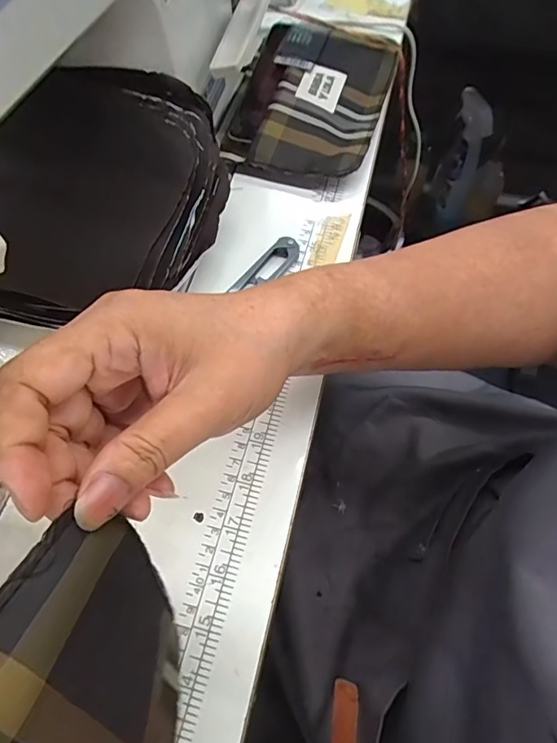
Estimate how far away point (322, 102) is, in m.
0.395
